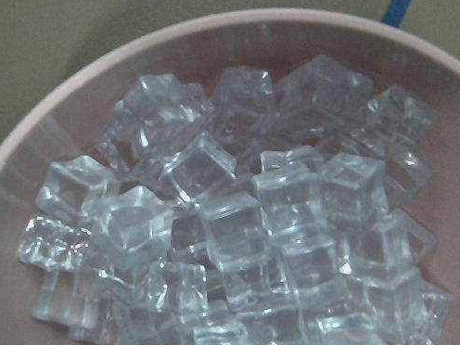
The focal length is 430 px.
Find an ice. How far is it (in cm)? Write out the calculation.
Pixel: (76, 182)
Opposite edges: (65, 223), (92, 159)
Apparent size = sqrt((92 - 65)^2 + (223 - 159)^2) = 69 px
Physical size ≈ 2.7 cm
Depth = focal length * physical size / apparent size = 430 * 2.7 / 69 = 16.8 cm
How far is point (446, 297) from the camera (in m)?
0.178
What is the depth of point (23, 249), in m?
0.164
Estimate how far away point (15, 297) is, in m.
0.166
